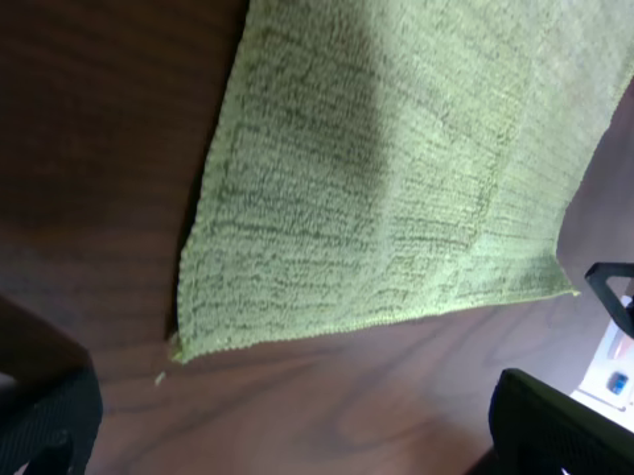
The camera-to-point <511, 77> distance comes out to 19.4 centimeters.
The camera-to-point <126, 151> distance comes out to 8.3 centimeters.
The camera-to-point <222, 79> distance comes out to 9.3 centimeters.
